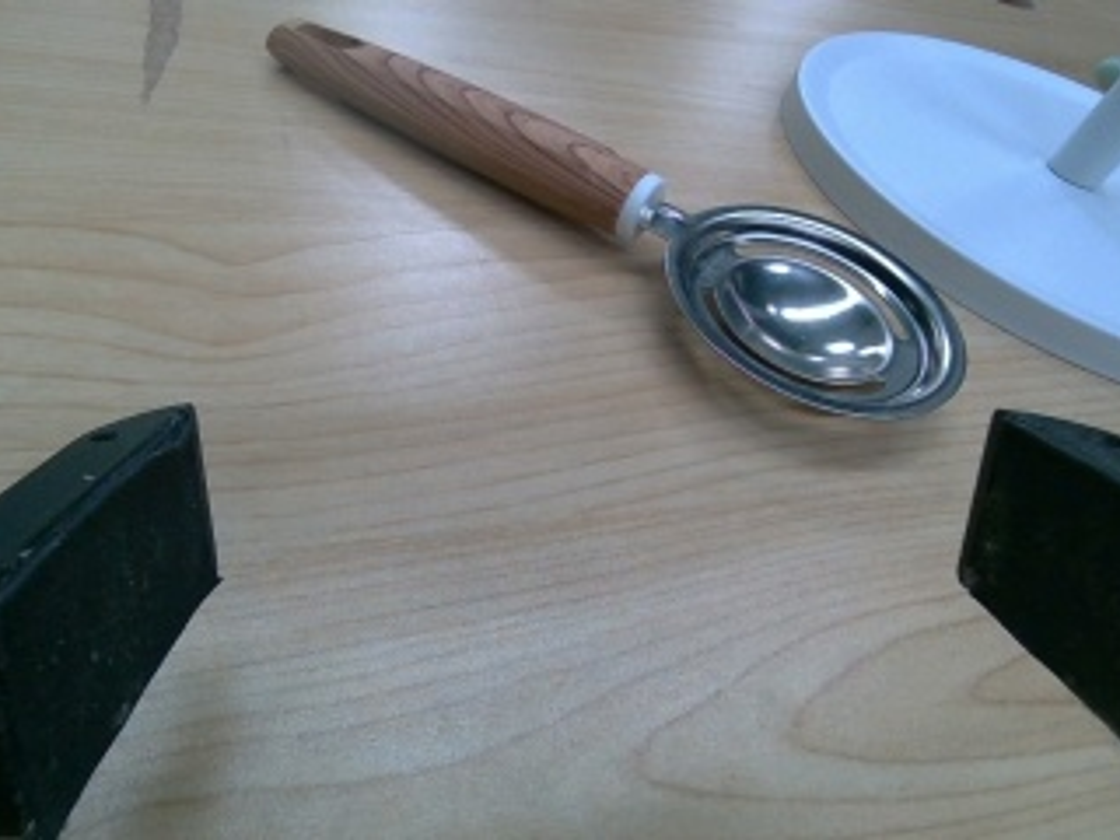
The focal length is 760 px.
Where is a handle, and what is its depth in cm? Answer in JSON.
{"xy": [484, 131], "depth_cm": 19.3}
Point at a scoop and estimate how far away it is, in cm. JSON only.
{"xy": [799, 299], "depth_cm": 17.9}
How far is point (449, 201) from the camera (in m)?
0.196
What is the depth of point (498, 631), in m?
0.122
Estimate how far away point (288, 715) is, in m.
0.107
